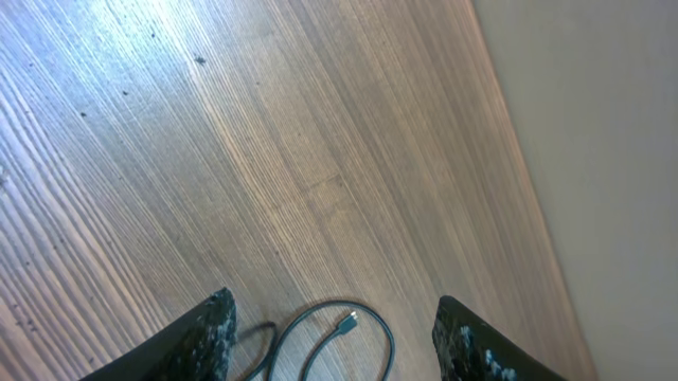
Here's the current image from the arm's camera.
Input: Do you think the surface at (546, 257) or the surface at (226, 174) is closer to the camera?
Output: The surface at (226, 174) is closer.
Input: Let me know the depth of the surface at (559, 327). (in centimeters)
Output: 56.7 centimeters or so.
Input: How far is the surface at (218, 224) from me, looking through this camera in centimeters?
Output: Roughly 34.0 centimeters.
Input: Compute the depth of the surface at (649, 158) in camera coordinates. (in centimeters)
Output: It's 38.7 centimeters away.
